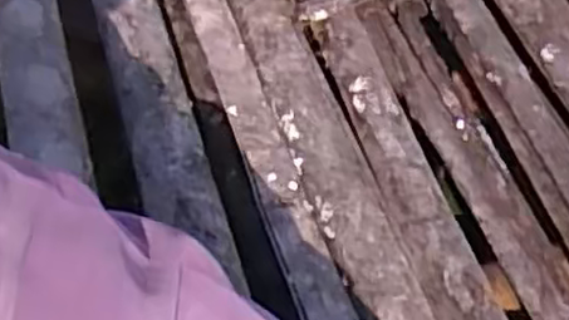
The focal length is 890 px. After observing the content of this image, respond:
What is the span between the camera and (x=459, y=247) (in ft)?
1.960

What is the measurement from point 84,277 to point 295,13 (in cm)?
37.9

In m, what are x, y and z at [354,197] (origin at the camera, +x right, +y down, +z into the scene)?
(0.047, 0.025, 0.599)

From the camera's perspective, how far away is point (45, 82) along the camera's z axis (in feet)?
2.105

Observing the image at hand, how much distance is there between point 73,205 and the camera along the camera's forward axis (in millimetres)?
368

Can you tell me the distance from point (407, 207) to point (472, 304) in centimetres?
8.0

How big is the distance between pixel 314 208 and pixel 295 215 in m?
0.013

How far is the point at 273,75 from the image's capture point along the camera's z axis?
65.3cm

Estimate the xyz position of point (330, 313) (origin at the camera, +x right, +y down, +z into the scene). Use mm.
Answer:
(29, 94, 559)

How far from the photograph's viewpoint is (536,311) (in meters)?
0.583

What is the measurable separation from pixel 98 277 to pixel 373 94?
34.4 centimetres

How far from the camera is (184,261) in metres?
0.394

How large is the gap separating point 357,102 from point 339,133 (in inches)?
1.71

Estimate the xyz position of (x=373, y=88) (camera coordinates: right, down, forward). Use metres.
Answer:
(0.068, -0.054, 0.668)

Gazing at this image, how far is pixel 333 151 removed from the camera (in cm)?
61.8

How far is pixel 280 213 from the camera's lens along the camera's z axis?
594 millimetres

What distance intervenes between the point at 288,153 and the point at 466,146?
140 millimetres

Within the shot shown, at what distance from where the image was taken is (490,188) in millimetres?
643
